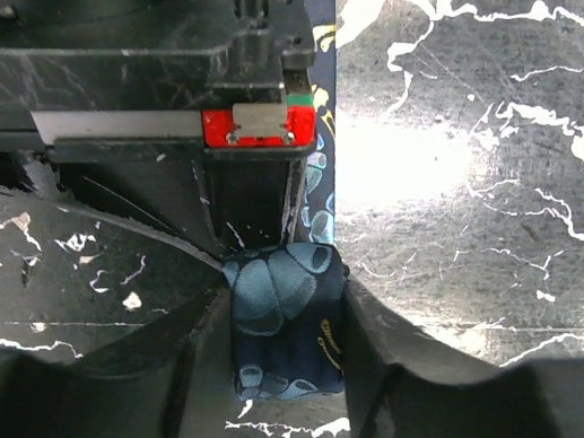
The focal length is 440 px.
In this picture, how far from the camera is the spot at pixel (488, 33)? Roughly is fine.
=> about 17 cm
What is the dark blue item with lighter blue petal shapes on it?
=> A piece of patterned fabric
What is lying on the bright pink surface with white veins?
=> The surface with white veins isn't pink; it is black and dark grey.
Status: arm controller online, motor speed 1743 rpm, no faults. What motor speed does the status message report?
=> 1743 rpm
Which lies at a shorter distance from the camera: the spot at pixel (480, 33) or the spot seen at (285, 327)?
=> the spot seen at (285, 327)
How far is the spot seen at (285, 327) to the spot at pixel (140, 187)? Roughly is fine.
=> about 6 cm
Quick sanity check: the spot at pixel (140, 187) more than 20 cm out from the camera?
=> no
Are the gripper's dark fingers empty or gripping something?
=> The fingers are gripping something.
